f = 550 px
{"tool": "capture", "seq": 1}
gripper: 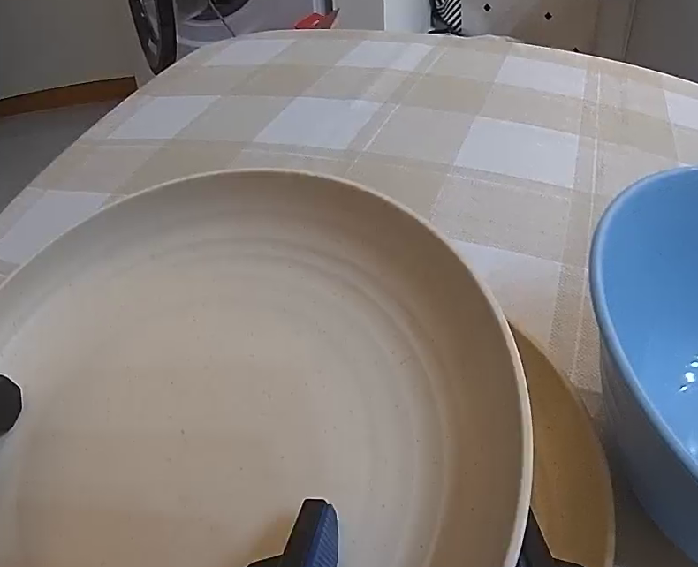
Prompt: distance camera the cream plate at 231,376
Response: The image puts the cream plate at 231,376 at a depth of 0.160 meters.

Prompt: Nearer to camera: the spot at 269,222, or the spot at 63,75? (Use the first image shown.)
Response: For the spot at 269,222 versus the spot at 63,75, closer to the camera is the spot at 269,222.

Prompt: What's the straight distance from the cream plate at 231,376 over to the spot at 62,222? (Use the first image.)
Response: In the real scene, the cream plate at 231,376 and the spot at 62,222 are separated by 0.260 meters, point to point.

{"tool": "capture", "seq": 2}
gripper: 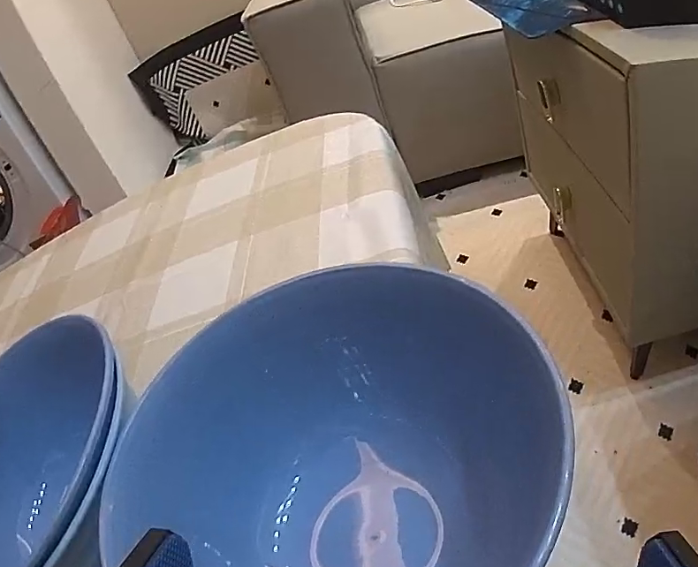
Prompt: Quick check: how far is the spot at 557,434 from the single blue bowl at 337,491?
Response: The direct distance between the spot at 557,434 and the single blue bowl at 337,491 works out to 0.113 meters.

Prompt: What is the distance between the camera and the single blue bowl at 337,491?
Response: The camera is separated from the single blue bowl at 337,491 by 0.219 meters.

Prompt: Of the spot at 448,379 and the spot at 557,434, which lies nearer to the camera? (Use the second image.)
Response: In the comparison between the spot at 448,379 and the spot at 557,434, the closer to the camera is the spot at 557,434.

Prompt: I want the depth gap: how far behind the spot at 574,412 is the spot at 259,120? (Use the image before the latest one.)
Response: The depth of the spot at 259,120 minus the depth of the spot at 574,412 comes out to 0.254 meters.

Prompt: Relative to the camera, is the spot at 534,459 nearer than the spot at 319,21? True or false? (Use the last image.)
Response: True.

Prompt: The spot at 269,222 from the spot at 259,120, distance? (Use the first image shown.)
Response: The direct distance between the spot at 269,222 and the spot at 259,120 works out to 0.249 meters.

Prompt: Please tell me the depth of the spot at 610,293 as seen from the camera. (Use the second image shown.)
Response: The distance between the camera and the spot at 610,293 comes out to 0.643 meters.

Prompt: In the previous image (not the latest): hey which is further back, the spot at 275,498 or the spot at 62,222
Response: Looking at the spot at 275,498 and the spot at 62,222, the one further back is the spot at 62,222.

